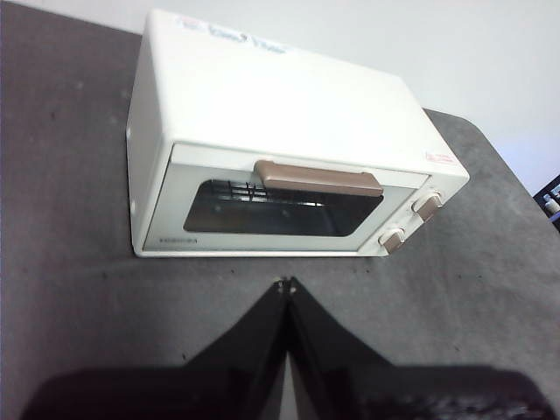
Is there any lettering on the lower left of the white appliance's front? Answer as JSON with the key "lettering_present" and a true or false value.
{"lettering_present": true}
The oven at (280, 149): still ahead of the fingertips after they advance 4.7 inches in the direction they face?
Yes
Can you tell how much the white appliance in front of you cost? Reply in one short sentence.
I can't tell its price from this photo.
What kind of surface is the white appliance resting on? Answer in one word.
Tabletop
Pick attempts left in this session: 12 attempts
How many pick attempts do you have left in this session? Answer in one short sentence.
I have 12 attempts left.
